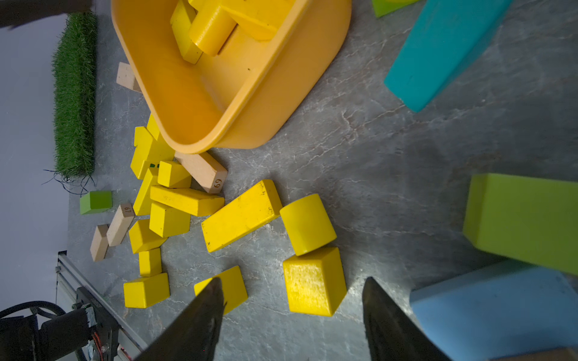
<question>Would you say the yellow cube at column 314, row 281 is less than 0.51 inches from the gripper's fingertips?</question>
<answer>No</answer>
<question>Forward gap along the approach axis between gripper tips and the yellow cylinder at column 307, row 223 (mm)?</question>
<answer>Approximately 40 millimetres.</answer>
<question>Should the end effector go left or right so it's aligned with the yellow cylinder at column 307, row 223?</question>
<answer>That's right.</answer>
